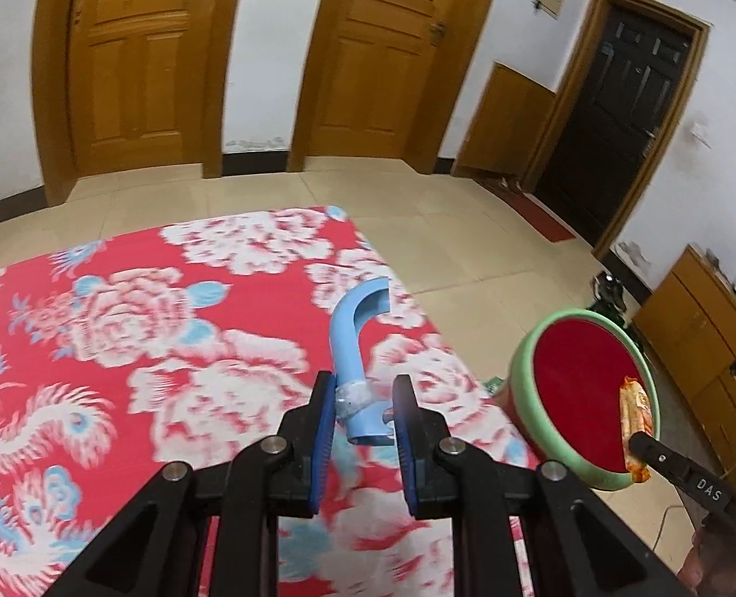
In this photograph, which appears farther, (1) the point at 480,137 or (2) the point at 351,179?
(1) the point at 480,137

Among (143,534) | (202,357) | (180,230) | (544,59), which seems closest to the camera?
(143,534)

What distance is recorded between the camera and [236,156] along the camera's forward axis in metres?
1.456

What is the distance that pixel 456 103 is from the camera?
5.688 feet

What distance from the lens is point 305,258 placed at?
1.070 ft

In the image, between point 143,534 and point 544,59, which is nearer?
point 143,534

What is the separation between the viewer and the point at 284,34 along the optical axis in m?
1.097

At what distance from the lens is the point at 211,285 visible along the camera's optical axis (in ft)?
0.887

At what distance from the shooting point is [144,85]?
1.106 meters

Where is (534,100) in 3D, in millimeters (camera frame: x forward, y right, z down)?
(1877, 1211, -1438)

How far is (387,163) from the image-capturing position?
2.063 metres

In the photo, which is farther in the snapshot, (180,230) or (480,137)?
(480,137)

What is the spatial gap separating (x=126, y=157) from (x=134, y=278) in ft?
5.502

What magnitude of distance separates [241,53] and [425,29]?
3.666 ft

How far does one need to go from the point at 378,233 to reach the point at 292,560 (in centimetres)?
134.8

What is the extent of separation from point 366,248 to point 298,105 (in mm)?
1421

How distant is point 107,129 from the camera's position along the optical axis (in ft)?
3.793

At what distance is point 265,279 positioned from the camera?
291 millimetres

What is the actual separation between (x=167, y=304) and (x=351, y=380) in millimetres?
206

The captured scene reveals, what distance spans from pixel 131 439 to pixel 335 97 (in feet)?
6.326

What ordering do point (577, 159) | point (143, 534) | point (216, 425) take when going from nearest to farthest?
point (143, 534) → point (216, 425) → point (577, 159)

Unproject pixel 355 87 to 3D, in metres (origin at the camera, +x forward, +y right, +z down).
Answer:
(1.643, -0.072, -1.219)

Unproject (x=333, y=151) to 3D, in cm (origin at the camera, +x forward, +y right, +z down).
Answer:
(190.2, -21.3, -90.4)
